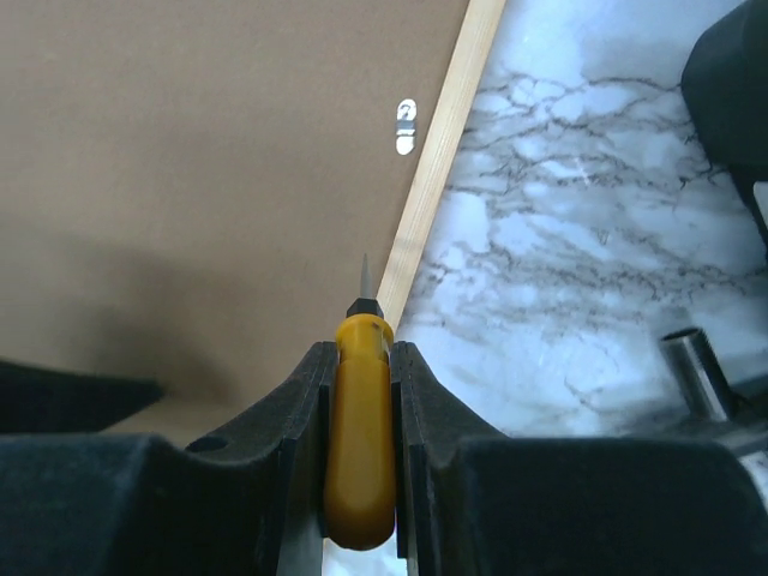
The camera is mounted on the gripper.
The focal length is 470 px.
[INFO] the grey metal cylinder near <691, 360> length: 44 mm
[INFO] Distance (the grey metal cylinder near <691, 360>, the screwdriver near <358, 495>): 192 mm
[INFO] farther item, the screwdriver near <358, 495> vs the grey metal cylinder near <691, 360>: The grey metal cylinder
